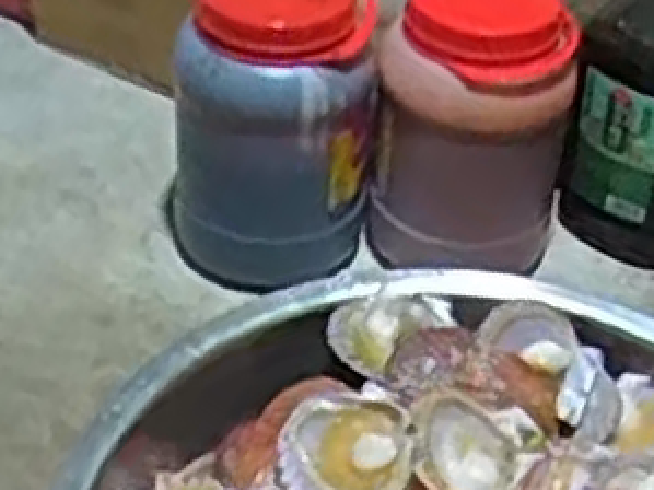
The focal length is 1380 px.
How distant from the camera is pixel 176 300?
1.314 m

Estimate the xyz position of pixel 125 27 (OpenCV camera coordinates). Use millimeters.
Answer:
(-224, -243, 1572)

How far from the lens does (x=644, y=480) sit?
2.137ft

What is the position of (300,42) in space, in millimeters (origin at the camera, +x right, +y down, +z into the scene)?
(-22, -172, 1184)

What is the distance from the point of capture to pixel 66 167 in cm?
144.7

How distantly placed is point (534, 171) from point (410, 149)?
0.141 metres

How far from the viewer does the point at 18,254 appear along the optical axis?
1327mm

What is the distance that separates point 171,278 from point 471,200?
0.973 feet

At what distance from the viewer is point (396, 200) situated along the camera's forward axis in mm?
1321

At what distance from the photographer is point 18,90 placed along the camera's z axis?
1556 millimetres

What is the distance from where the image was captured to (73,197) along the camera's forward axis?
140.5cm

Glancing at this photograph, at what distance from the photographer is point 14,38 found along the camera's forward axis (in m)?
1.655

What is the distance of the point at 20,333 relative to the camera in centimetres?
125.8

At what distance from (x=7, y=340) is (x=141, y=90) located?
0.410m

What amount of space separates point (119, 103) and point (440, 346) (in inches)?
34.39

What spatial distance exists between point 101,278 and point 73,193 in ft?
0.419

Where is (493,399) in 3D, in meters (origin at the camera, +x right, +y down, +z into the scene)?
(0.086, 0.080, 0.715)

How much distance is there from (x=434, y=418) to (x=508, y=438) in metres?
0.040
